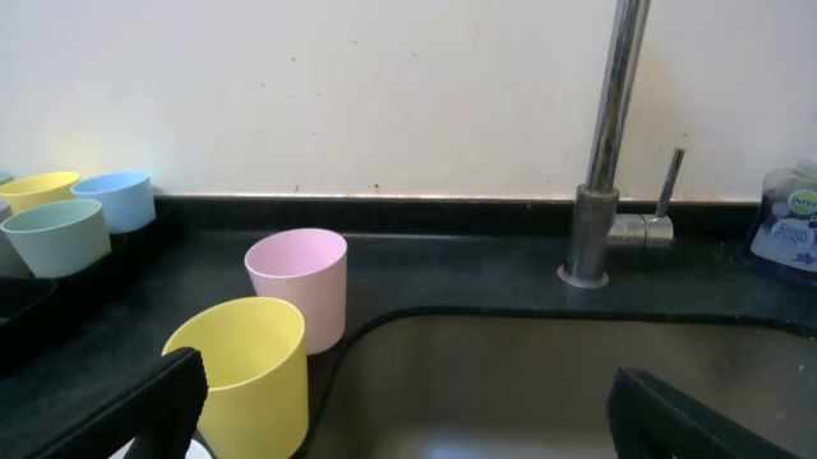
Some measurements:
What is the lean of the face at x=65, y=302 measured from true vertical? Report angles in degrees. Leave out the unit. 2
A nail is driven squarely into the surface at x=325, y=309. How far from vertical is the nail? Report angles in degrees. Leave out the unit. 83
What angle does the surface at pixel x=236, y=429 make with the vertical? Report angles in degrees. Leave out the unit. 2
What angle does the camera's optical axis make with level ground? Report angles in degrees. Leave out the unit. 27
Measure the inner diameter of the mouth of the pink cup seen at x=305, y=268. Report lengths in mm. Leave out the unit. 66
